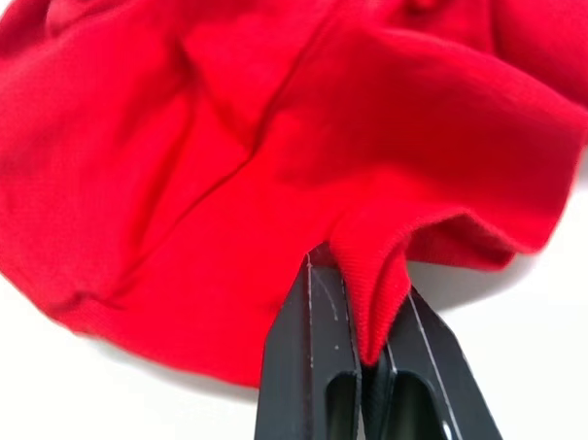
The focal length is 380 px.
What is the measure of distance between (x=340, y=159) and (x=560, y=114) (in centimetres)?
4.9

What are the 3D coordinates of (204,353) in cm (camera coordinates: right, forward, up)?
(-2.1, 9.2, -3.2)

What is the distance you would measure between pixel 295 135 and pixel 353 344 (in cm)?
6.3

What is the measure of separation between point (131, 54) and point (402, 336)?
111 millimetres

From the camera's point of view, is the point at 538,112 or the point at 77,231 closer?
the point at 538,112

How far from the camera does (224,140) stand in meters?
0.115

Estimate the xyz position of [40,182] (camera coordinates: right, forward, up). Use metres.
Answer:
(-0.072, 0.108, 0.011)

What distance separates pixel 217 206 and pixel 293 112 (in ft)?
0.112

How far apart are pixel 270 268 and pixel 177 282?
0.026 metres

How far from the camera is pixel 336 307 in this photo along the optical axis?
6.5 centimetres

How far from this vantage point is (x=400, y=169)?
96 millimetres

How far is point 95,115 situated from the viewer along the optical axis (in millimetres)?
112

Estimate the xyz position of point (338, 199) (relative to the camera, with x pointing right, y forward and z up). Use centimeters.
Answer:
(1.2, 10.2, 0.5)

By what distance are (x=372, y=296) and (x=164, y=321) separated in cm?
5.8

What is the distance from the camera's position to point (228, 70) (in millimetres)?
108

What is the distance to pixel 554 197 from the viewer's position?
80 mm

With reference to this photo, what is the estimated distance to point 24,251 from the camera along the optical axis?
10.4 cm

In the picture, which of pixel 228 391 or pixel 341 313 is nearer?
pixel 341 313

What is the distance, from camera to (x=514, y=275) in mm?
91

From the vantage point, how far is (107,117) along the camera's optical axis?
0.372 feet
